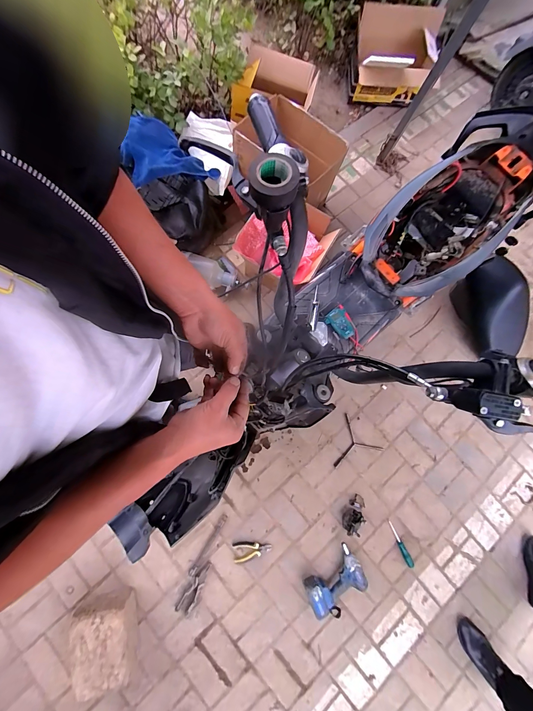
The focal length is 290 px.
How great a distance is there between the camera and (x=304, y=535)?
132.3 cm

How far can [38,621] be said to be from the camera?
4.166 ft

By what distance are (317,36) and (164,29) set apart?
0.97 m

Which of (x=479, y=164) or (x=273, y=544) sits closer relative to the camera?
(x=479, y=164)

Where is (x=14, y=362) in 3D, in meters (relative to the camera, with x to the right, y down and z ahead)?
(-0.154, 0.003, 0.175)

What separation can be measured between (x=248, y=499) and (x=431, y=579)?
84.9 cm

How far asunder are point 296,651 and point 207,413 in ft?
4.85

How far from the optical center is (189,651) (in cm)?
129.9

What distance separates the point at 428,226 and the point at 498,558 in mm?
1446

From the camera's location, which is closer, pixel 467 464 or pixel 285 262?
pixel 285 262

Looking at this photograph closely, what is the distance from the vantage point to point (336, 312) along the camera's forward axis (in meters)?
1.06

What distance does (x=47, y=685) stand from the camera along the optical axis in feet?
4.24

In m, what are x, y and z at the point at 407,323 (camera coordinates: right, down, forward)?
(0.727, -0.175, 1.508)

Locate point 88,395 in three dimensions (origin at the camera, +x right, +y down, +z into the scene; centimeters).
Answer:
(-15.9, 3.4, 25.8)

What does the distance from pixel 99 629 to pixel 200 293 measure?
143.5 cm

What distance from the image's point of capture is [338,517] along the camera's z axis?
1340 millimetres

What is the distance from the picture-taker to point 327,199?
1611 millimetres

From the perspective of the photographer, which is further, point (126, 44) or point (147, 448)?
point (126, 44)

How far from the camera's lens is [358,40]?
1566 millimetres

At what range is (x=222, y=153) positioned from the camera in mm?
416

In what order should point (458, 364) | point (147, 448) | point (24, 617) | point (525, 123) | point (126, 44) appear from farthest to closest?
point (24, 617)
point (126, 44)
point (525, 123)
point (458, 364)
point (147, 448)

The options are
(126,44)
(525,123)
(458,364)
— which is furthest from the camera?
(126,44)

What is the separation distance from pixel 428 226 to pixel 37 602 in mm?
2089
